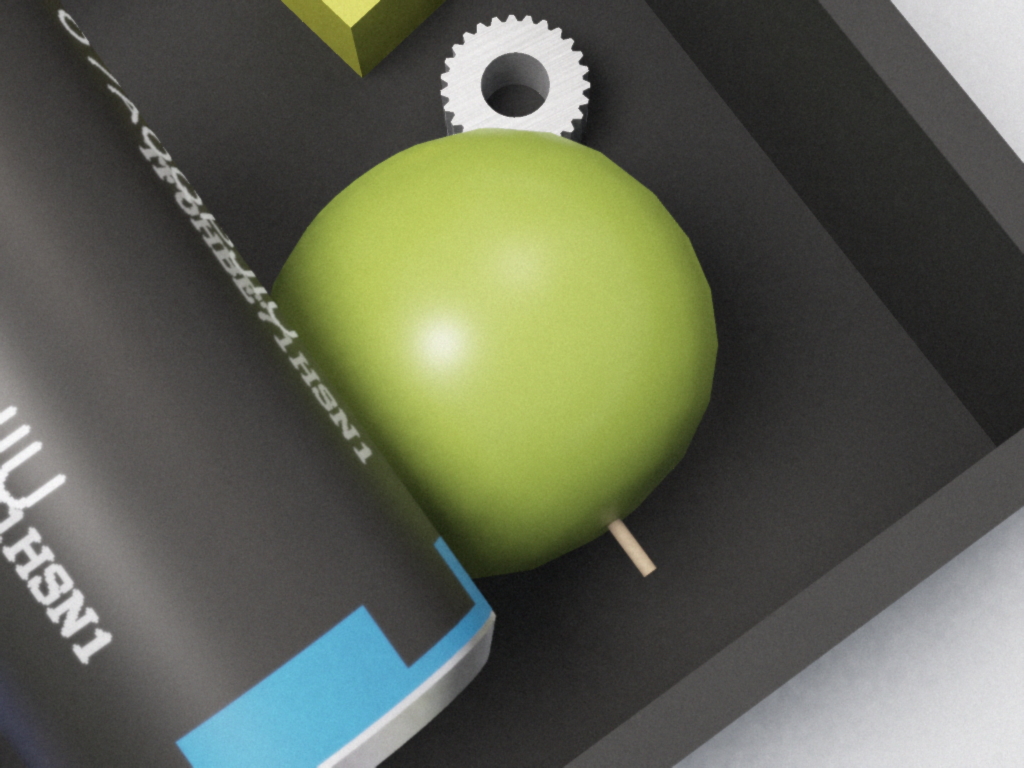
pixel (293, 228) depth estimate	14.6 inches
d(pixel (395, 736), the gear at (520, 65))	6.2 inches
farther item, pixel (119, 713) vs the gear at (520, 65)	The gear at (520, 65)
viewer distance to pixel (737, 427)	14.2 inches
depth reading for pixel (763, 345)	14.3 inches
